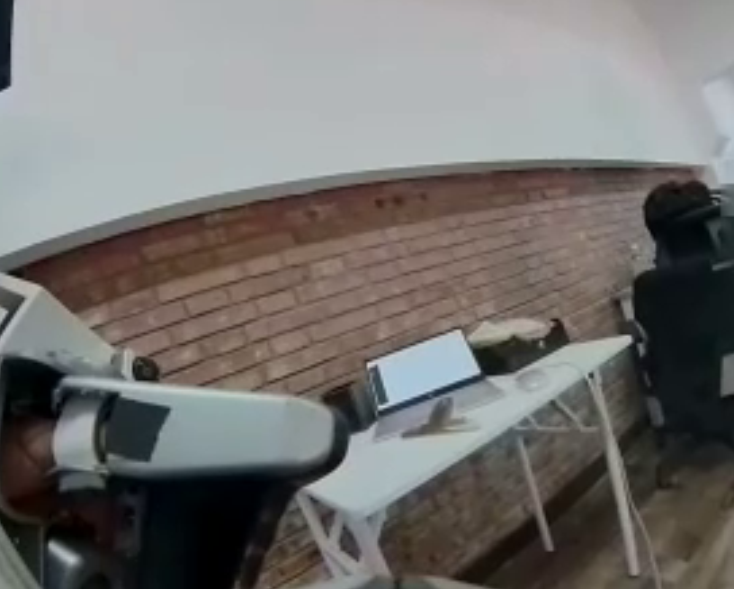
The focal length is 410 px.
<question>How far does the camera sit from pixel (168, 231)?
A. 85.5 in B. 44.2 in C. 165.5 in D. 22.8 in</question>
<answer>B. 44.2 in</answer>
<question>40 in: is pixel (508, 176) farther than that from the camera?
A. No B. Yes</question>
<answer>B. Yes</answer>
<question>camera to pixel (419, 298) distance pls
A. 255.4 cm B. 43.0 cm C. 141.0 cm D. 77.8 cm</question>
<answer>C. 141.0 cm</answer>
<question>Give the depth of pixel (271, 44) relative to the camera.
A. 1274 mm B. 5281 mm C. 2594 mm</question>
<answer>A. 1274 mm</answer>
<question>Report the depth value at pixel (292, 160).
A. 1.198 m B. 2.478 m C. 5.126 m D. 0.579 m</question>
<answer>A. 1.198 m</answer>
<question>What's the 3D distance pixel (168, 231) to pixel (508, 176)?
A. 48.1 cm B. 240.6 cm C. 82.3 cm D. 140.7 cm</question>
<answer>D. 140.7 cm</answer>
